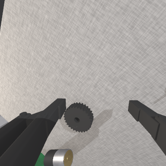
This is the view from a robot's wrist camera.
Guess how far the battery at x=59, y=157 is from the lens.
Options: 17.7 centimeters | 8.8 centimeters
17.7 centimeters
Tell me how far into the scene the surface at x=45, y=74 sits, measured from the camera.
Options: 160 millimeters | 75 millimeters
160 millimeters
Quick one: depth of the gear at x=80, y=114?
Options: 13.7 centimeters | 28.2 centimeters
13.7 centimeters
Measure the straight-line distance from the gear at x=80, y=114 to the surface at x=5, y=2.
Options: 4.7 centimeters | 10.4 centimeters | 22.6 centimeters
22.6 centimeters
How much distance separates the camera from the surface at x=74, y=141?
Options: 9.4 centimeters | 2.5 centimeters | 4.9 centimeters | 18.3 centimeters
18.3 centimeters
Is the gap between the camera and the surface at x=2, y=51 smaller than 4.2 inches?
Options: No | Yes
No
